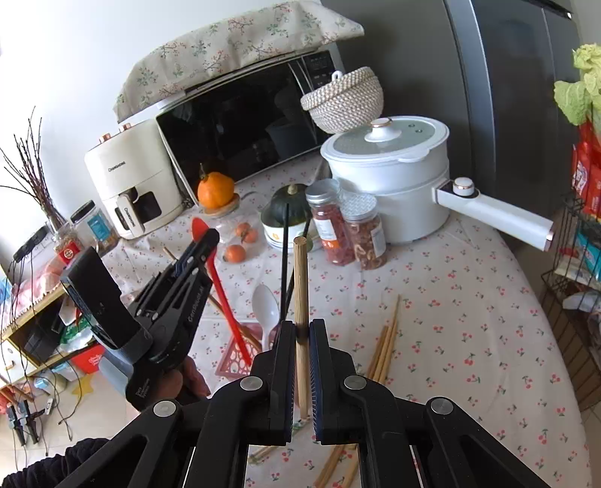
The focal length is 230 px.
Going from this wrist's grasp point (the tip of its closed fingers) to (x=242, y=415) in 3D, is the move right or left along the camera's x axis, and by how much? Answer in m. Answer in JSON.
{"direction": "left", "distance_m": 0.018}

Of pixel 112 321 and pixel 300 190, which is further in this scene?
pixel 300 190

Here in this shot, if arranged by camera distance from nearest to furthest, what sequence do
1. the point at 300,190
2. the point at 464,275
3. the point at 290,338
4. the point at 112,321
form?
1. the point at 290,338
2. the point at 112,321
3. the point at 464,275
4. the point at 300,190

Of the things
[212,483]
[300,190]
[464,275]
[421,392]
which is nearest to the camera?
[212,483]

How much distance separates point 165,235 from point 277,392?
29.02 inches

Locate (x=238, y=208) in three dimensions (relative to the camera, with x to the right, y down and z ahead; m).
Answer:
(-0.136, -0.093, 0.583)

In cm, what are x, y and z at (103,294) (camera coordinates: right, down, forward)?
(-13.1, 2.8, 14.9)

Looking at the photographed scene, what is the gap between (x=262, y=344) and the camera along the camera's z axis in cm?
31.8

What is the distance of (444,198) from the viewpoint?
1.314ft

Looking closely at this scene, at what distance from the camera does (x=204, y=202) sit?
547mm

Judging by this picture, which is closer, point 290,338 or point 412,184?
point 290,338

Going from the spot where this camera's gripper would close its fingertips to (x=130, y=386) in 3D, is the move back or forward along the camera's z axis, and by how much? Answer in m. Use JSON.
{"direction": "forward", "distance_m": 0.020}

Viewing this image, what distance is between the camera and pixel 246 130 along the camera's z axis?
0.61m

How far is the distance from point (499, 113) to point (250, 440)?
0.67 meters

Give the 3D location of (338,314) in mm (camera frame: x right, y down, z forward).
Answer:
(57, 96, 424)

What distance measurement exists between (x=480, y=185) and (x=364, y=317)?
0.46 m

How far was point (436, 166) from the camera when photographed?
398 mm

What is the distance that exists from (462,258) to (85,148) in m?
1.16

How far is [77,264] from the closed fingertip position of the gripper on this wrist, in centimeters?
14.9

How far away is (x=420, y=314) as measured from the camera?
372 millimetres

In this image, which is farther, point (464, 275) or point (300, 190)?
point (300, 190)

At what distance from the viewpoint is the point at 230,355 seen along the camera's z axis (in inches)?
12.05

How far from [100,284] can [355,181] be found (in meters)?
0.39

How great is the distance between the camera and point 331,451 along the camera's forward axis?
26.1 cm

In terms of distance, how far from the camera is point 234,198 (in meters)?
0.57

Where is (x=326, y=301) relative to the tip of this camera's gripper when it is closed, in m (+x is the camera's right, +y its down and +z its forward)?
(0.040, 0.044, 0.323)

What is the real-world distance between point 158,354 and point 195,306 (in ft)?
0.16
